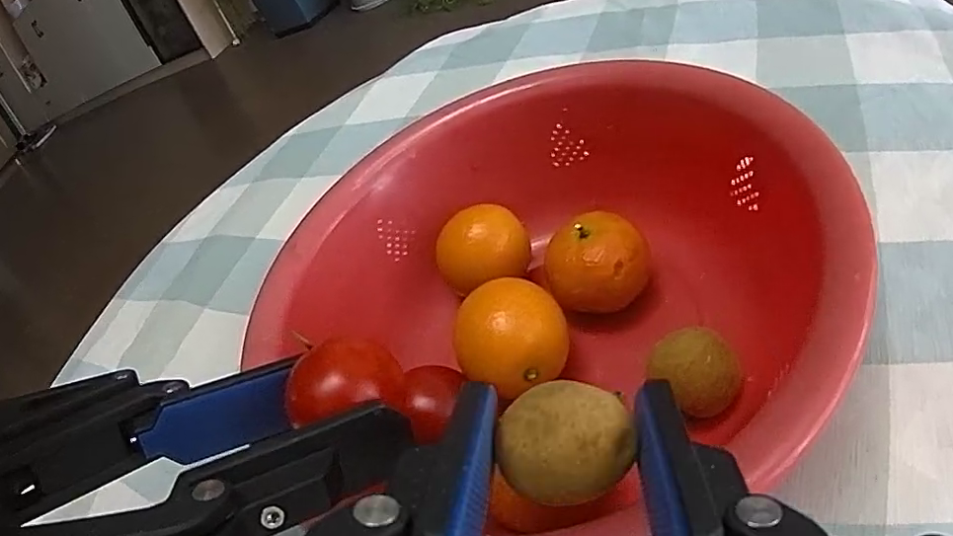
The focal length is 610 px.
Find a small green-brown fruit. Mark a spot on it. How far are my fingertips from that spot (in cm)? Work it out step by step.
Where the fingertips would meet: at (568, 412), depth ≈ 12.9 cm
Small green-brown fruit: at (695, 372), depth ≈ 16.4 cm
Ahead = object depth - fingertip depth = 16.4 - 12.9 = 3.5 cm
Right of the fingertips ≈ 3.6 cm
Down from the fingertips ≈ -0.1 cm
Total distance = sqrt(ahead^2 + right^2 + down^2) = sqrt(3.5^2 + 3.6^2 + (-0.1)^2) = 5.0 cm
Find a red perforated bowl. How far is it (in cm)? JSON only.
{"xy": [809, 192], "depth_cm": 16.0}
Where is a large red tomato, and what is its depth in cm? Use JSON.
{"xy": [345, 382], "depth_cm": 13.1}
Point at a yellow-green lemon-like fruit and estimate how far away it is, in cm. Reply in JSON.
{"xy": [567, 441], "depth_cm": 10.8}
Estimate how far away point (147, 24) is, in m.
2.572
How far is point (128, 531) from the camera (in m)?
0.073
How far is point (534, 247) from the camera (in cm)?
24.7
